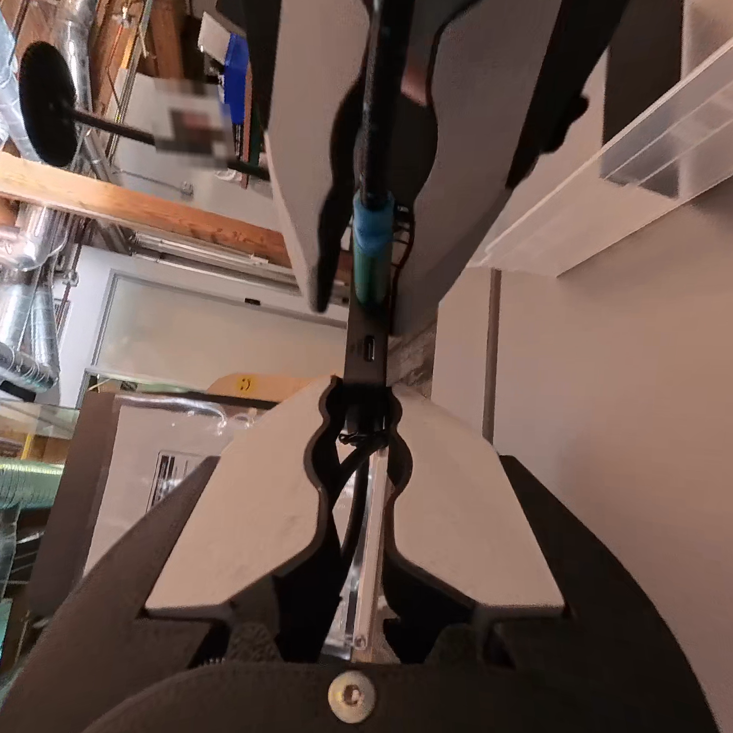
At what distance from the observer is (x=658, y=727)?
0.045 metres

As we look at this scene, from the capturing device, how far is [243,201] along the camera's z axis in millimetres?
5121

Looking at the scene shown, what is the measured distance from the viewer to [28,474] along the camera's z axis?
367.5cm

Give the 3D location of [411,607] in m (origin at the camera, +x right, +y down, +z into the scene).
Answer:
(0.008, 0.043, 0.067)

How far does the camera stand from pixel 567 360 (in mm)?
400

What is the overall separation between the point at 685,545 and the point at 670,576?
0.024 meters

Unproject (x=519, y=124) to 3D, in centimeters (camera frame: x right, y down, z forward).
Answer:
(4.0, -6.0, 11.4)

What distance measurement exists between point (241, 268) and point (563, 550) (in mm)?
5110

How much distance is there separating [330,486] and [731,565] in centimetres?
27.2

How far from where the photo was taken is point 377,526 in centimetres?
40.9

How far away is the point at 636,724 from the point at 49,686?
7.6 cm

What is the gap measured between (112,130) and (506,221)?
192.0cm

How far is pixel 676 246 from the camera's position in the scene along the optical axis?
32.4 cm

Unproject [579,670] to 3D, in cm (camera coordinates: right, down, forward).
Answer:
(2.9, 4.2, 5.1)

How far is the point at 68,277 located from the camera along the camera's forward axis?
3694 millimetres

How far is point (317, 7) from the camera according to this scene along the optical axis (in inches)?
4.67

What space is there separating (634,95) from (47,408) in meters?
3.365

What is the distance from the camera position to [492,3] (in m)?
0.109
